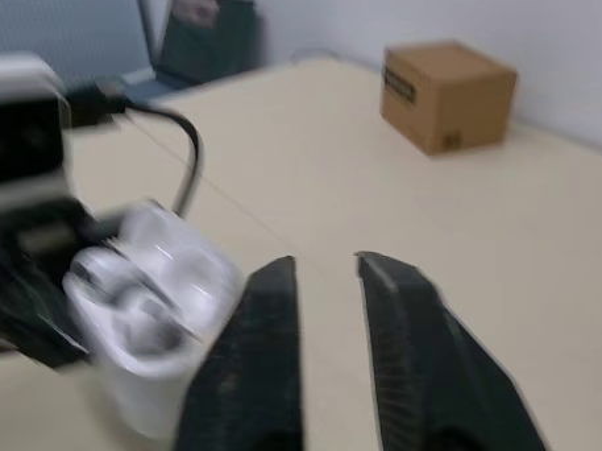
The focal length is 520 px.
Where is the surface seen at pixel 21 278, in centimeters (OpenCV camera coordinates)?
(-10.1, 1.9, 18.2)

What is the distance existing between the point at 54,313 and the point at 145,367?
0.169ft

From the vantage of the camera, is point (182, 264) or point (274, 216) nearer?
point (182, 264)

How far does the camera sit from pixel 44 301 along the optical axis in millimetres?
166

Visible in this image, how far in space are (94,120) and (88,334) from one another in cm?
11.0

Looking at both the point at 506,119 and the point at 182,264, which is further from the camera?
the point at 506,119

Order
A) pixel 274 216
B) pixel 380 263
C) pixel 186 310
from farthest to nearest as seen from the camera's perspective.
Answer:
pixel 274 216
pixel 186 310
pixel 380 263

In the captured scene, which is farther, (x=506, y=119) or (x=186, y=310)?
(x=506, y=119)

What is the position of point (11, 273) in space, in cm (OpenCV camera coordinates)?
(-10.8, 1.8, 18.7)

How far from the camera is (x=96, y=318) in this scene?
0.446 ft

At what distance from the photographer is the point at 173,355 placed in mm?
126

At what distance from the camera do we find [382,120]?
697 mm

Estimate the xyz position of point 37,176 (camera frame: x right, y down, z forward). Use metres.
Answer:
(-0.109, -0.020, 0.208)

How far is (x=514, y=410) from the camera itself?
66mm

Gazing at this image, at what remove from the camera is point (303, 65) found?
0.860 m

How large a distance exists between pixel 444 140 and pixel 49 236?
508 mm

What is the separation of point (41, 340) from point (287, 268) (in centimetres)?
11.0

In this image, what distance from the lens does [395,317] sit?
2.93 inches

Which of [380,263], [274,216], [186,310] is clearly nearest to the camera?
[380,263]

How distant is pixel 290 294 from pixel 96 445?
0.955ft

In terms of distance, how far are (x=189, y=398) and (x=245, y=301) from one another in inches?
0.68

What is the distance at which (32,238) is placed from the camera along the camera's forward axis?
203mm

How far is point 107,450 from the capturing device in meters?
0.307
